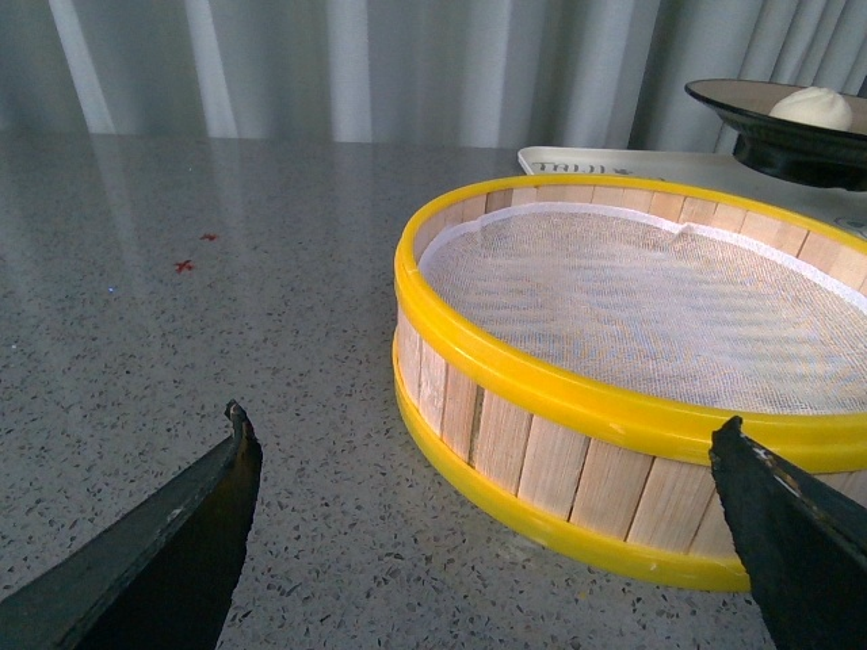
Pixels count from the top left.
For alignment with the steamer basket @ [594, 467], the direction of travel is right.
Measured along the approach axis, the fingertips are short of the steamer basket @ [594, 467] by 0.04 m.
